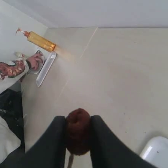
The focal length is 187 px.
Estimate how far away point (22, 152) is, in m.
0.90
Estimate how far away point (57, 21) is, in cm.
117.9
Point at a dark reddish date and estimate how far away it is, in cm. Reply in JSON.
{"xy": [78, 132], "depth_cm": 10.2}
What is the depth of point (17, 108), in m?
1.45
